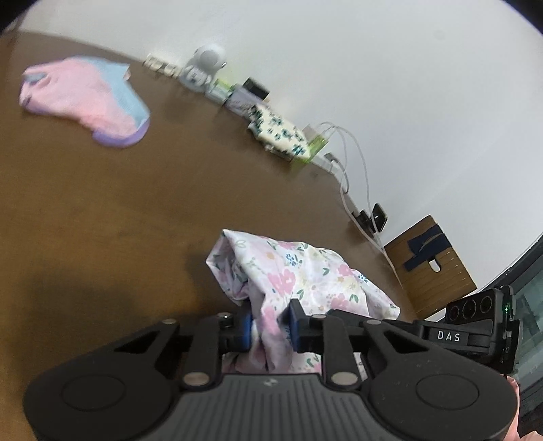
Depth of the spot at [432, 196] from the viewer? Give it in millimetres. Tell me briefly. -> The camera sees the spot at [432, 196] at a depth of 1190 millimetres.
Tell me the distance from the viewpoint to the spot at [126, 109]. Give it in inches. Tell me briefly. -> Measured from the camera, the spot at [126, 109] is 11 inches away.
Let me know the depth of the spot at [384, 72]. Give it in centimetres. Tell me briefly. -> The range from the camera to the spot at [384, 72] is 64 centimetres.
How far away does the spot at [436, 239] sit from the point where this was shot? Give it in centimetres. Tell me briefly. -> In this image, the depth of the spot at [436, 239] is roughly 92 centimetres.
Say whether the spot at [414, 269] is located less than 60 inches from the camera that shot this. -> yes
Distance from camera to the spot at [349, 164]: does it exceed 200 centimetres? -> no
